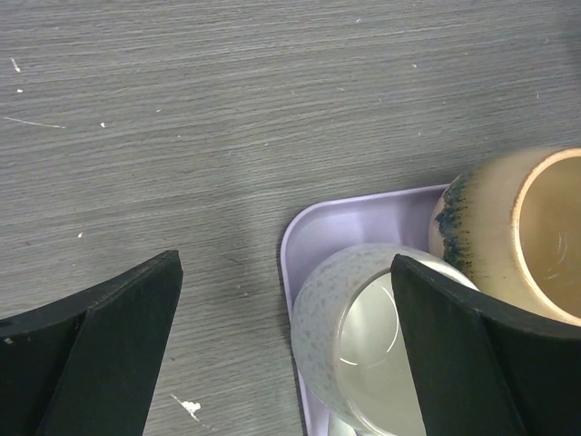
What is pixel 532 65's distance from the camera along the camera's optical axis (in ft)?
0.912

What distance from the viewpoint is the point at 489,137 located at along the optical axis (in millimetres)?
266

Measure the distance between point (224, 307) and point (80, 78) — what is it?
0.582 ft

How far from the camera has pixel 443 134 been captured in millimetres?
261

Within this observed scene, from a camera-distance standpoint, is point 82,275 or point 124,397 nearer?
point 124,397

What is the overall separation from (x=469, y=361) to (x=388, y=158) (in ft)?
0.616

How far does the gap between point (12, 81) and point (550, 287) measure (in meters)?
0.353

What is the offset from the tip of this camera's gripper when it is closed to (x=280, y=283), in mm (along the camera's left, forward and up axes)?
(4, 84, -25)

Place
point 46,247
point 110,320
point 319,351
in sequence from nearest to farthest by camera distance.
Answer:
point 110,320 → point 319,351 → point 46,247

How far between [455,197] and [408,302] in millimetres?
95

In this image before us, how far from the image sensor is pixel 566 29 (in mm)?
286

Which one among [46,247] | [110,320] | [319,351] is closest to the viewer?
[110,320]

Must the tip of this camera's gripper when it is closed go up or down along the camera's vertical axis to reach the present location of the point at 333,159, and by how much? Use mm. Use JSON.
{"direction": "up", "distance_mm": 59}

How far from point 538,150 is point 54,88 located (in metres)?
0.287

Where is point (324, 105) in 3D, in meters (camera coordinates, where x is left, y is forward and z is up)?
(-0.024, 0.251, 0.081)

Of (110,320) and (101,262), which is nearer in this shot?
(110,320)

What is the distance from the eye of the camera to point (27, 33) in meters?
0.230

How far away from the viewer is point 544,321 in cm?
8.0

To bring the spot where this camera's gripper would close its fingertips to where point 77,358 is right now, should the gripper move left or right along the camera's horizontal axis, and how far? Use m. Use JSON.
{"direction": "left", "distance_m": 0.044}

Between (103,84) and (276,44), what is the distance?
0.396ft

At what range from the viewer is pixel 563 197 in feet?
0.656

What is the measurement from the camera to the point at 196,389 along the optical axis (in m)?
0.220

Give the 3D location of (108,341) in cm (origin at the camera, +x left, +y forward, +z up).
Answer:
(4.6, 8.9, -3.1)

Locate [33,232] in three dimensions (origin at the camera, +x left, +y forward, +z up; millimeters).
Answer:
(159, 217, -8)

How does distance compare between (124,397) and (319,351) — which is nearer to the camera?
(124,397)

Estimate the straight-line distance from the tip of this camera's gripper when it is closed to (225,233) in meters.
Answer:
0.093

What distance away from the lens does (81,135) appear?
0.745ft
